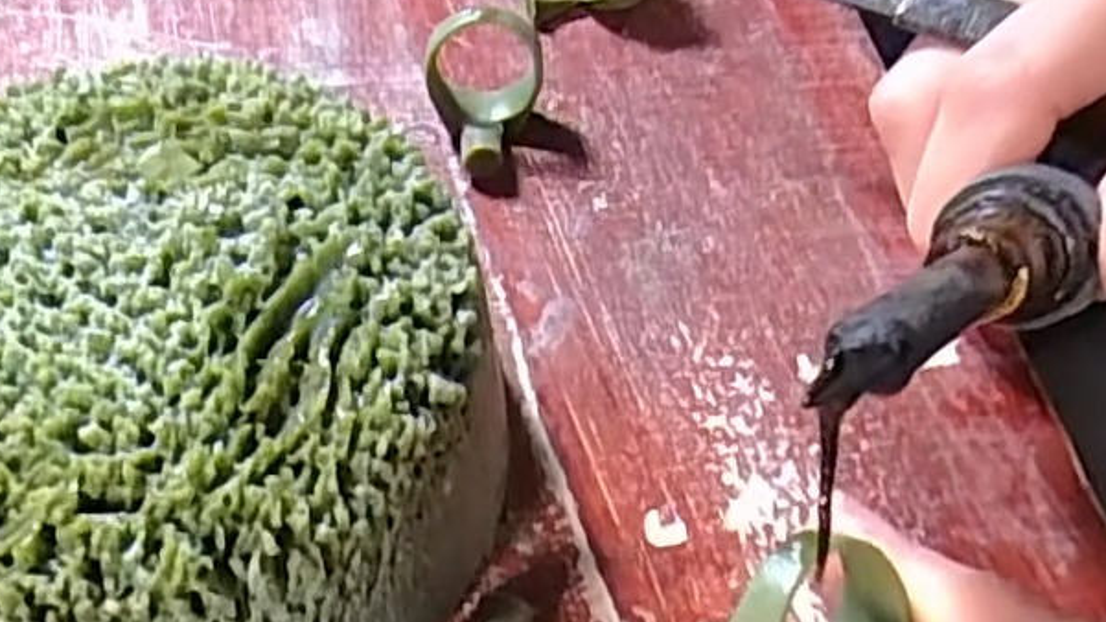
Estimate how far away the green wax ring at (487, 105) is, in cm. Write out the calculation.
Edges: (483, 5), (483, 189)
Real size ≈ 3.7 cm
Apparent size = 189 − 5 = 184 px
Focal length ≈ 1090 px
Distance = focal length × real size ÷ apparent size = 1090 × 3.7 ÷ 184 = 21.9 cm
